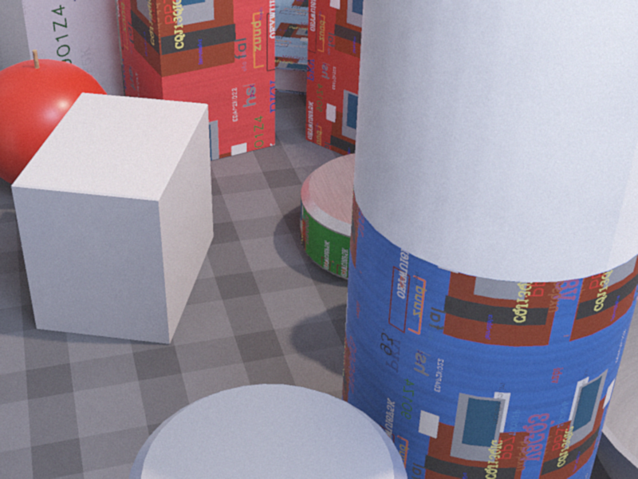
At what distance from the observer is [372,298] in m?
0.28

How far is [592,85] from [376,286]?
0.09 metres

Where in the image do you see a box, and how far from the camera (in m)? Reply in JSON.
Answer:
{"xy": [117, 216], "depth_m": 0.427}

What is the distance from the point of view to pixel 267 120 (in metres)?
0.61

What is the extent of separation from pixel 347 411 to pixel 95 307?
21.3 centimetres

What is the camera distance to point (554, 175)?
0.776 ft

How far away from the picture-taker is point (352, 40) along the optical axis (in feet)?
1.87

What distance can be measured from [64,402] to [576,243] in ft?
0.86

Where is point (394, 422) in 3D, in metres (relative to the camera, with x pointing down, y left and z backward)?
(0.055, -0.023, -0.300)

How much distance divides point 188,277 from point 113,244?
0.06 meters

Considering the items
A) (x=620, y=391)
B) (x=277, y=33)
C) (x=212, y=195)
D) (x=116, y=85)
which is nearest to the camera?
(x=620, y=391)

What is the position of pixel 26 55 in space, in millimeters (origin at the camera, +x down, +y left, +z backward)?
(-113, 180, -610)

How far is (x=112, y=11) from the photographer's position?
0.64 m

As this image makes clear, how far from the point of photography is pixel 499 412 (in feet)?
0.92

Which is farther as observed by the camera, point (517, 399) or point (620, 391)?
point (620, 391)

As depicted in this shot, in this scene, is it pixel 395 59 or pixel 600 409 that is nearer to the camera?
pixel 395 59

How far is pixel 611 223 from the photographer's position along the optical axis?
0.25 m

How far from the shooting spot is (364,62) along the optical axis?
259mm
